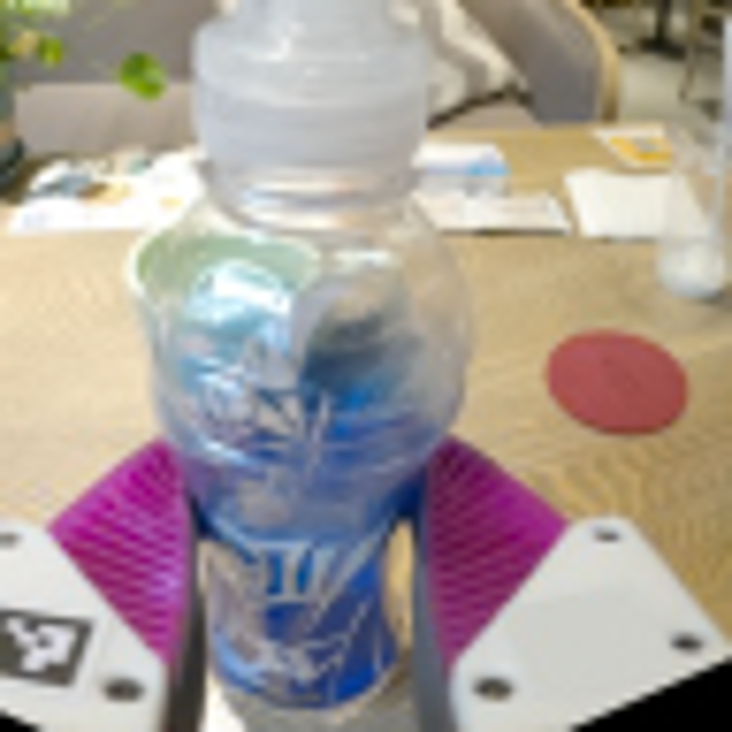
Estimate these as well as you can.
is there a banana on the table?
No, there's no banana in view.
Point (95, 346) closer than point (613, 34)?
Yes
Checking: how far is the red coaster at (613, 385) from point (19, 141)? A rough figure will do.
0.56 metres
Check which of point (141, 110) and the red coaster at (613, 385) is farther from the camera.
Point (141, 110)
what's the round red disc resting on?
It's resting on the wooden table.
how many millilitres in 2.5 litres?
2500 mL
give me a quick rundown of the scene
A gripper with purple ribbed fingers is around a clear plastic bottle with a blue patterned lower part. Behind it is a wooden table with a round red disc, some papers and a clear container on the right. Grey seating and some green leaves are visible in the background.
